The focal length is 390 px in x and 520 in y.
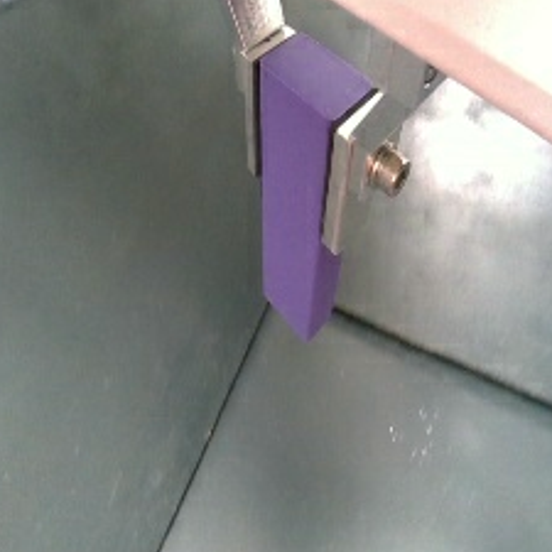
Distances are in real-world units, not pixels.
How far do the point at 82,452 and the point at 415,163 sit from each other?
25.1 cm

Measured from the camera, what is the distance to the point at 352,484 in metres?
0.241

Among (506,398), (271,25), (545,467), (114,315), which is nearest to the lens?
(271,25)

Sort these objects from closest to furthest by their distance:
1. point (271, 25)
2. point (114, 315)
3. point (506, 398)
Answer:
point (271, 25) → point (114, 315) → point (506, 398)

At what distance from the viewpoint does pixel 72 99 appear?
21.6 centimetres

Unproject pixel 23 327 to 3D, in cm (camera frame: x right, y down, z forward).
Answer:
(-12.2, 1.9, 18.6)

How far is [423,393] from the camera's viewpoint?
0.885ft

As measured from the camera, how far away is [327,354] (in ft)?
0.938

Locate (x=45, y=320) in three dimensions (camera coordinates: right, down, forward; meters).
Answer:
(-0.116, 0.017, 0.193)

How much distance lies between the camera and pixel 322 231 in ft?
0.509

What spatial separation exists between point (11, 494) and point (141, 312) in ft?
0.289

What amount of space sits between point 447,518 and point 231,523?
13.0 cm

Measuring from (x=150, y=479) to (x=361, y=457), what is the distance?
130 mm

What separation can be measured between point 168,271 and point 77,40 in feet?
0.373

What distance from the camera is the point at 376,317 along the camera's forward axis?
0.286m

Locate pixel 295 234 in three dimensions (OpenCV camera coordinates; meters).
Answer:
(0.009, -0.014, 0.167)

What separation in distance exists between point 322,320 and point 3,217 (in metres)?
0.160

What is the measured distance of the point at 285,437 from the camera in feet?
0.839

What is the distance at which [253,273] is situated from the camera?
11.49 inches

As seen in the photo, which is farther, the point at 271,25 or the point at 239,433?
the point at 239,433

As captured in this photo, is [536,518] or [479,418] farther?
[479,418]

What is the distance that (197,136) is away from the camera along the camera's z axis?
0.888ft

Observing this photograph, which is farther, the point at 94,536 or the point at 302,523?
the point at 302,523
